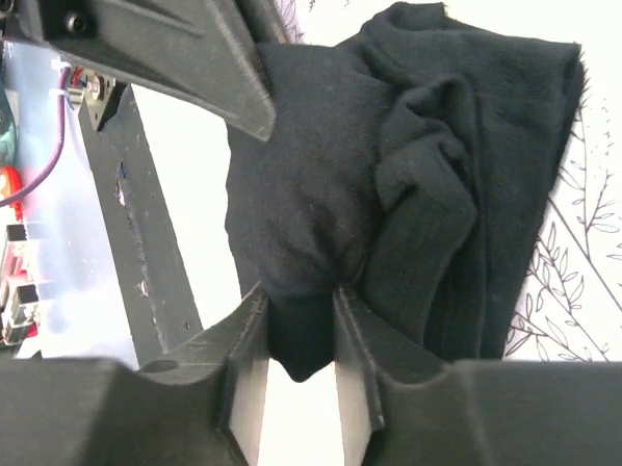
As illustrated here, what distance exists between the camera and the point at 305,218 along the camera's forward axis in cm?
12.0

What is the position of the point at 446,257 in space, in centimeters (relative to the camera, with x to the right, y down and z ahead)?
(3.7, 0.7, 11.2)

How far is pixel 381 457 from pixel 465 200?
0.067m

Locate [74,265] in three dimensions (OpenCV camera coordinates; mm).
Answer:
(-269, 37, 458)

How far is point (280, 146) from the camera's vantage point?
0.412ft

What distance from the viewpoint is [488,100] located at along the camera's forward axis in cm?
10.7

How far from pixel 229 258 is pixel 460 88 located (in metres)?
0.148

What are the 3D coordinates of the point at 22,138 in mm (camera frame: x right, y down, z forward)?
(-441, -144, 615)

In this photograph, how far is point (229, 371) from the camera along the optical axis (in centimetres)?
7.0

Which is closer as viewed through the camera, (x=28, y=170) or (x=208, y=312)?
(x=208, y=312)

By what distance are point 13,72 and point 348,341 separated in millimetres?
763

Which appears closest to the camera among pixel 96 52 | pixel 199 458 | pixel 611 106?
pixel 199 458

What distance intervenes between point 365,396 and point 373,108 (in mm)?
79

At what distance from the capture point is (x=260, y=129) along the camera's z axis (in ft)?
0.433

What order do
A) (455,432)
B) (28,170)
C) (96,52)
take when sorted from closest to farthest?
(455,432) → (96,52) → (28,170)

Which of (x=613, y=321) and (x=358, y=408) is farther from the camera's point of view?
(x=613, y=321)

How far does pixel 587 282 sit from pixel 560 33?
0.062m

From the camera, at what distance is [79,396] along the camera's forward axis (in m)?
0.032

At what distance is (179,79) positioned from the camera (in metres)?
0.133

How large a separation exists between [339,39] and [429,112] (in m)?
0.061

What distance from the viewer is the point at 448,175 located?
10.5cm

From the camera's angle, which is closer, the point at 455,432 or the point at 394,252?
the point at 455,432

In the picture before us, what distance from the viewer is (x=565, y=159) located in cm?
10.3
